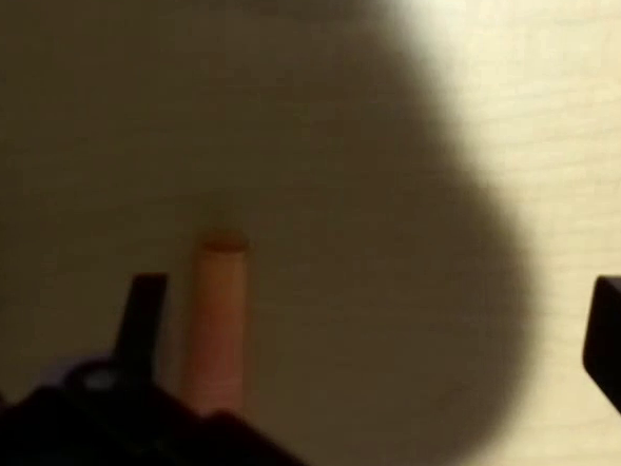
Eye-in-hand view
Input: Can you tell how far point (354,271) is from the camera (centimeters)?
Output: Roughly 29.6 centimeters from the viewpoint.
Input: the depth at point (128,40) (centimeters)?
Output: 26.3 centimeters from the camera.
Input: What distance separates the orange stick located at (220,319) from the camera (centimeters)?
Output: Maybe 28.4 centimeters.
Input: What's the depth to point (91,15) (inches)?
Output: Approximately 10.2 inches.
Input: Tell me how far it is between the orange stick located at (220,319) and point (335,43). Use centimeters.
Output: 10.8 centimeters
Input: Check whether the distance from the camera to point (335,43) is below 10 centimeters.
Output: No.
